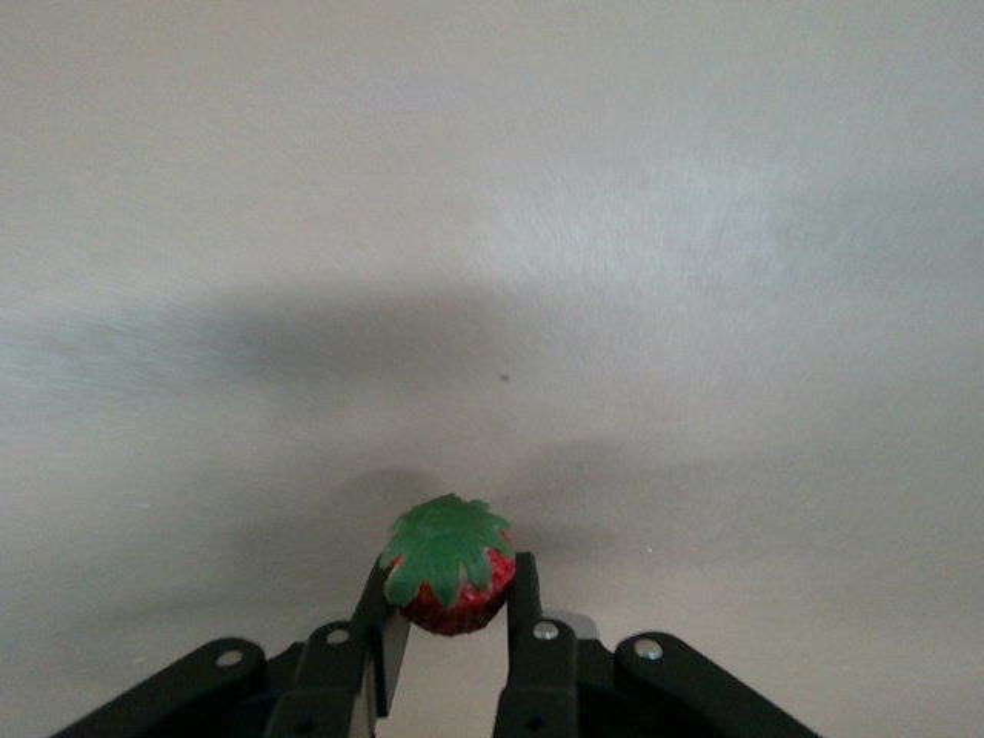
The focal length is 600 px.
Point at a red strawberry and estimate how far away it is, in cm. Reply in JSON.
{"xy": [449, 578], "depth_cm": 13.4}
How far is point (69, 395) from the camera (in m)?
0.183
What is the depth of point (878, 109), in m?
0.172
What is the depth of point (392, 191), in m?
0.175
